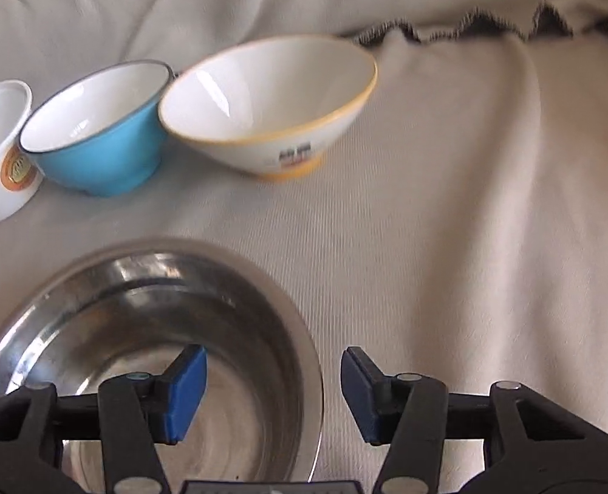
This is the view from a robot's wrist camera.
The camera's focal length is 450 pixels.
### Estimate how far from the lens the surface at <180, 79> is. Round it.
I'd estimate 32 cm.

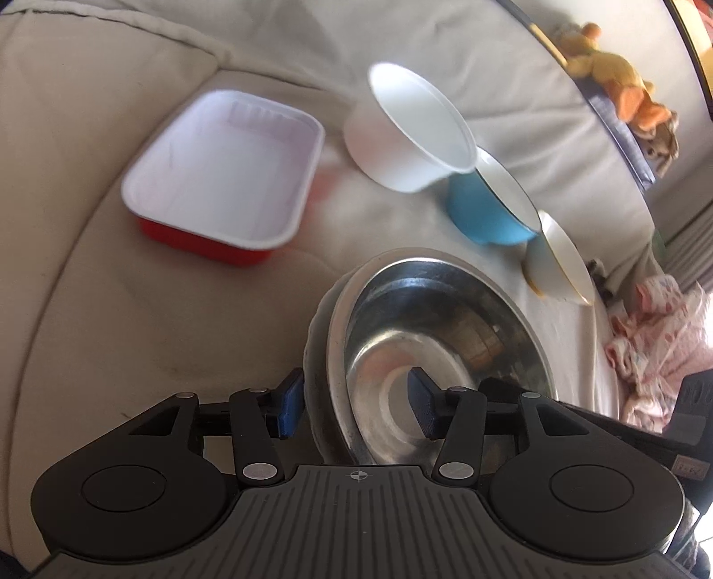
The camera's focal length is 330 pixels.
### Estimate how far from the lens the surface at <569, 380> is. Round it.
I'd estimate 37 cm.

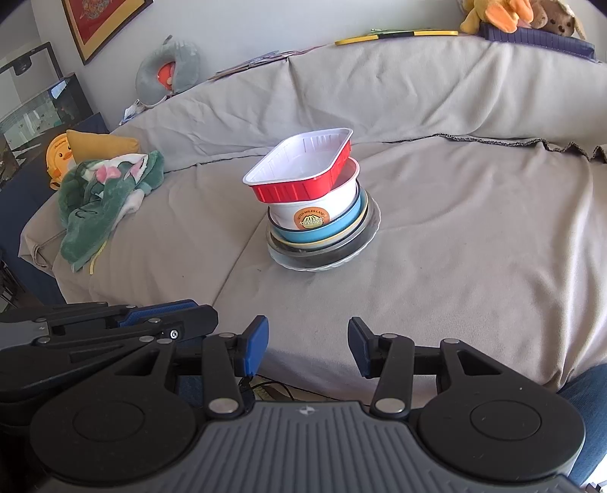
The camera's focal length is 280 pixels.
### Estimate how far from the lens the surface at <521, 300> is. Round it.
I'd estimate 29 cm.

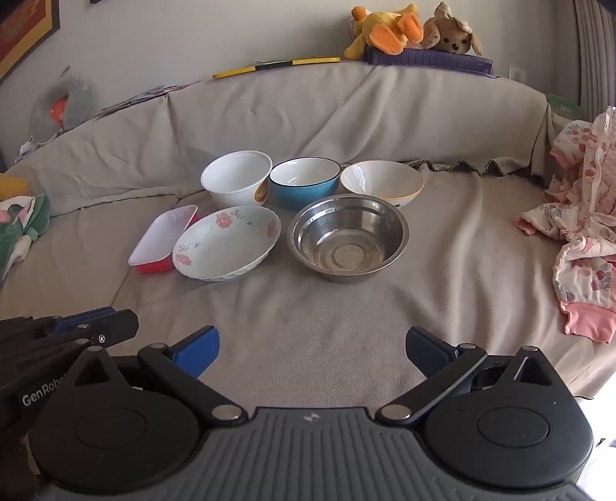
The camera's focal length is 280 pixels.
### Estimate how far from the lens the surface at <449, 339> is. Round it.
I'd estimate 31 cm.

